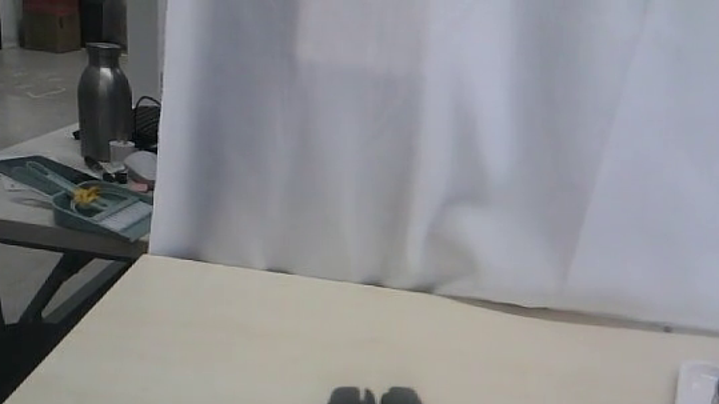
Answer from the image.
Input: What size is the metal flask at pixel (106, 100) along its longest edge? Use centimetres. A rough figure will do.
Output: It measures roughly 17 cm.
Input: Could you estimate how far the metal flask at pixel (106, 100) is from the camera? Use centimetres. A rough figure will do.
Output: Close to 98 cm.
